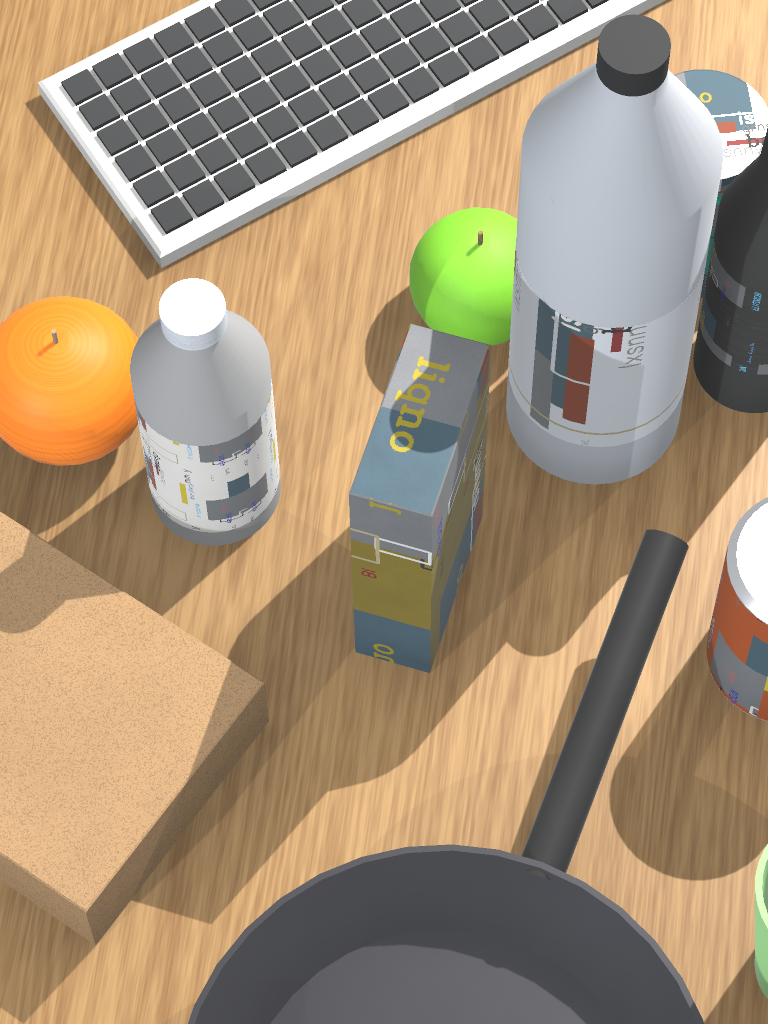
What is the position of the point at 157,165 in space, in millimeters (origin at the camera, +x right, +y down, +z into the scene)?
(-119, -182, 1535)

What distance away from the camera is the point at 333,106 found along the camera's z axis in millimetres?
1547

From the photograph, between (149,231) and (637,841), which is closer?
(637,841)

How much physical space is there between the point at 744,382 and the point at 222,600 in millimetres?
281

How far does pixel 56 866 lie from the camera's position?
132.4 centimetres

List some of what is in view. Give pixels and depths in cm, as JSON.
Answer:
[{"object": "bottle", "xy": [610, 259], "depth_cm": 127.4}]

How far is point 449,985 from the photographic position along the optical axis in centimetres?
134.4

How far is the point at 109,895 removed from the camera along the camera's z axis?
4.372ft

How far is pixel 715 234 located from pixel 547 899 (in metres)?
0.32

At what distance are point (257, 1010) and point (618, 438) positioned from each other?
32.7 cm

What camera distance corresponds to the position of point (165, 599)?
56.58 inches

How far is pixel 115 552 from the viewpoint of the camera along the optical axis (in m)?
1.45

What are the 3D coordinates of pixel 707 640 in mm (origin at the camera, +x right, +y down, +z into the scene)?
(157, 62, 1417)

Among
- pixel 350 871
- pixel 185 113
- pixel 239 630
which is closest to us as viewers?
pixel 350 871

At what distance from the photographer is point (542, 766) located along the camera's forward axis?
139.6 cm

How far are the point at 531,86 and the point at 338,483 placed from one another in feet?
0.85

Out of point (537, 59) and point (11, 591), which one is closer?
point (11, 591)

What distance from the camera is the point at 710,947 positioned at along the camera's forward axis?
1355 millimetres
